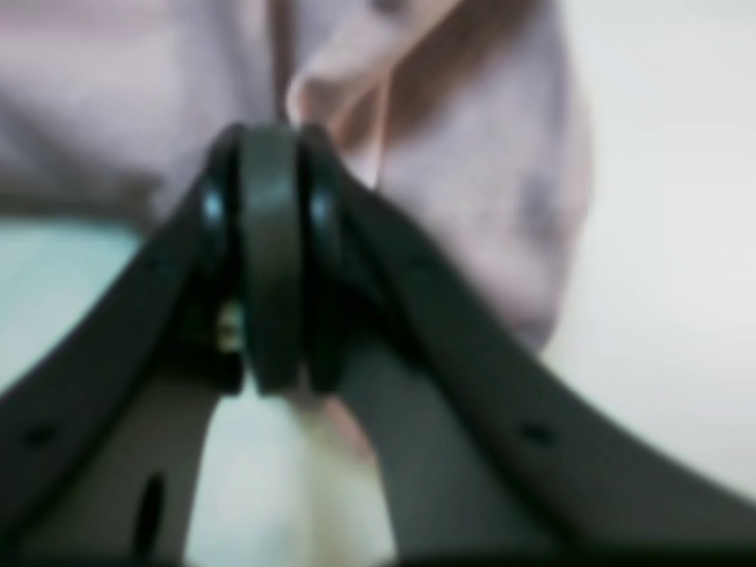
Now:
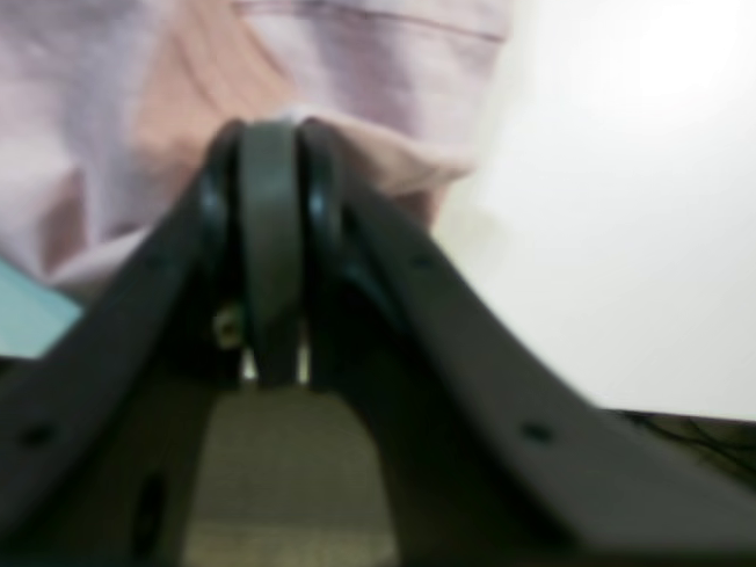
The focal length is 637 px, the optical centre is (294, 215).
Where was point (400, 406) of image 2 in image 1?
on the gripper
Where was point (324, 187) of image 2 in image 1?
on the gripper
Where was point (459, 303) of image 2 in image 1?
on the gripper
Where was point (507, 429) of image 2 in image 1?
on the gripper
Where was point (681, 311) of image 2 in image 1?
out of view
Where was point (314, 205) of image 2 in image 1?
on the gripper
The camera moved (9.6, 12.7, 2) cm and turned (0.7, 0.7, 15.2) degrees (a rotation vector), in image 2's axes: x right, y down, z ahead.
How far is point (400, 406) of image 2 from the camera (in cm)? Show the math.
Same point in image 1: it moves with the camera, so can't triangulate
Depth by eye ≈ 7.6 cm
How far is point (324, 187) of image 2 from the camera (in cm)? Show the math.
Same point in image 1: it moves with the camera, so can't triangulate
Depth by eye ≈ 9.4 cm
